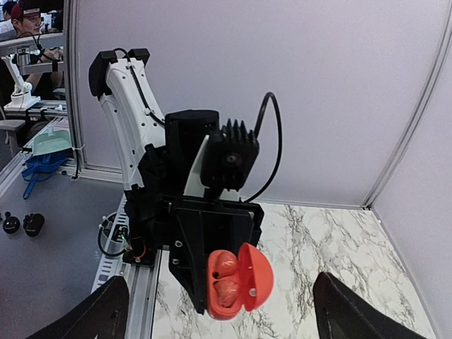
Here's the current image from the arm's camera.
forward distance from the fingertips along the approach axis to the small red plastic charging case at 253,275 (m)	0.027
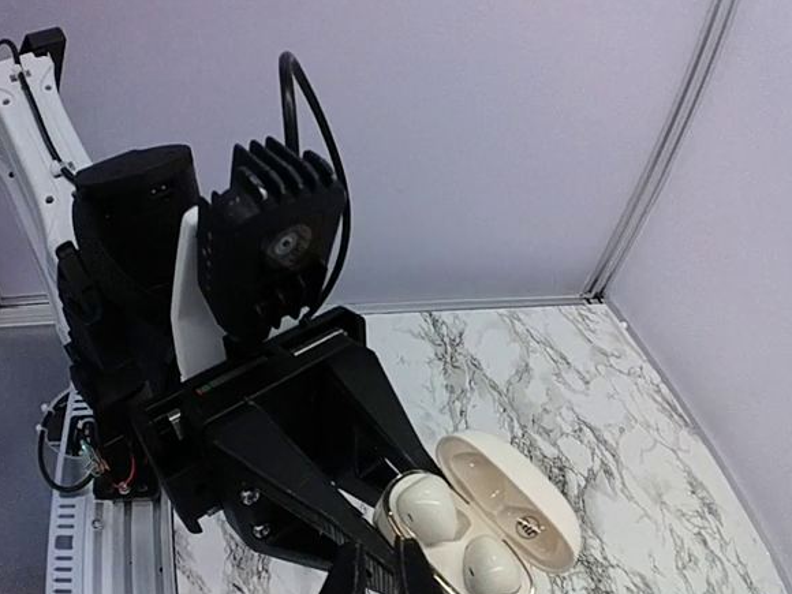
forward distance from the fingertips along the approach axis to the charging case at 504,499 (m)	0.029
